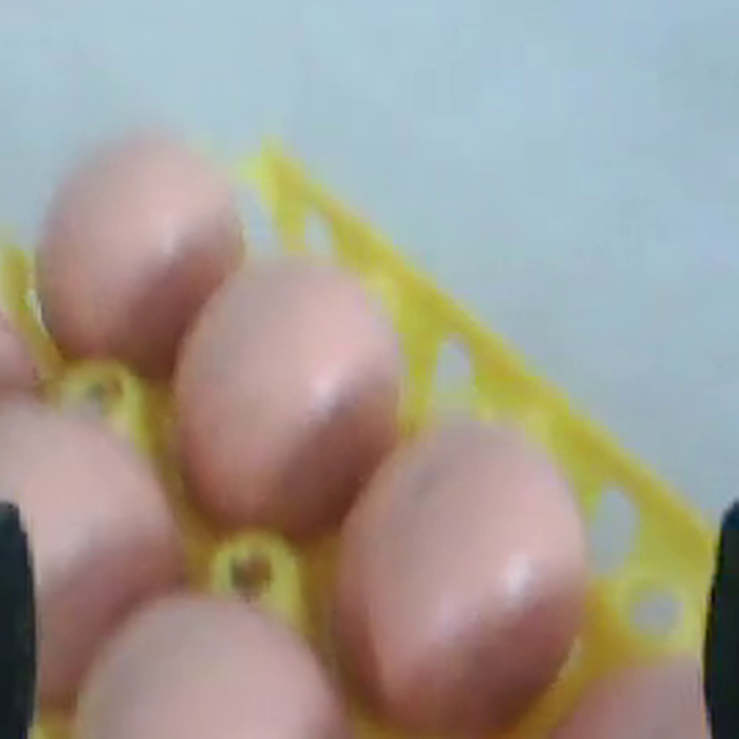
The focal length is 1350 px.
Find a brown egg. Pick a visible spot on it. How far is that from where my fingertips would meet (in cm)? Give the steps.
Where the fingertips would meet: at (382, 592), depth ~ 12.0 cm
Brown egg: at (462, 548), depth ~ 21.4 cm
Forward = object depth - fingertip depth = 21.4 - 12.0 = 9.4 cm
Right of the fingertips ~ 1.2 cm
Down from the fingertips ~ 1.8 cm
Straight-line distance = sqrt(forward**2 + right**2 + down**2) = sqrt(9.4**2 + 1.2**2 + 1.8**2) = 9.6 cm
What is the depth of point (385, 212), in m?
0.366
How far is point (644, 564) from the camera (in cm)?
24.8
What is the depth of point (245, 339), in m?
0.239
